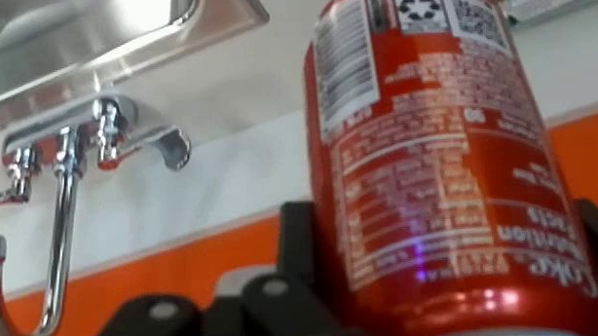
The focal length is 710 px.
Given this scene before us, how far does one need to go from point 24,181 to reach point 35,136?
0.148 ft

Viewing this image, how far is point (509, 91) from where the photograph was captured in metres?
0.154

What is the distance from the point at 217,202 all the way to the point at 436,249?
0.603m

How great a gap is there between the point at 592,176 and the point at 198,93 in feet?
1.204

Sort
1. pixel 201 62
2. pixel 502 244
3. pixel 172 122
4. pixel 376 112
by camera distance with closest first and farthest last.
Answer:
pixel 502 244 < pixel 376 112 < pixel 201 62 < pixel 172 122

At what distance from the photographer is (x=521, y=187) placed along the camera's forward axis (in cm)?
13.1

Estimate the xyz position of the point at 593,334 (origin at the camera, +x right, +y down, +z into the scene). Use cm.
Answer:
(5.0, 2.8, 12.0)

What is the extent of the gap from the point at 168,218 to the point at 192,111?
0.112m

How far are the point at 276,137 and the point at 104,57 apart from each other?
183 mm

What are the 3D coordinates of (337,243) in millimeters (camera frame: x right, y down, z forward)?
(7, 15, 136)

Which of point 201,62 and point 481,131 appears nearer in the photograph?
point 481,131

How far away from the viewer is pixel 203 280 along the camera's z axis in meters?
0.688

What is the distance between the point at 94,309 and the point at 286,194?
0.233 metres

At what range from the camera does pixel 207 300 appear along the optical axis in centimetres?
67.7

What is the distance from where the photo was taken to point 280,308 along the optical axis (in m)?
0.118

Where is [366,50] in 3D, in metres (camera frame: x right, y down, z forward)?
(0.015, -0.027, 0.163)

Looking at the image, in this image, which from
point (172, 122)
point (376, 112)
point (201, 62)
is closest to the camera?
point (376, 112)

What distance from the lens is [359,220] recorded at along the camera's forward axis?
134 mm

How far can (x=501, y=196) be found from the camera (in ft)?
0.419

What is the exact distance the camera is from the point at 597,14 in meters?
0.644

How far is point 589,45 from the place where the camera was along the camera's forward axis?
63.3cm

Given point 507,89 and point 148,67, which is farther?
point 148,67

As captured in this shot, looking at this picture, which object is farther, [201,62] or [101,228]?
[101,228]
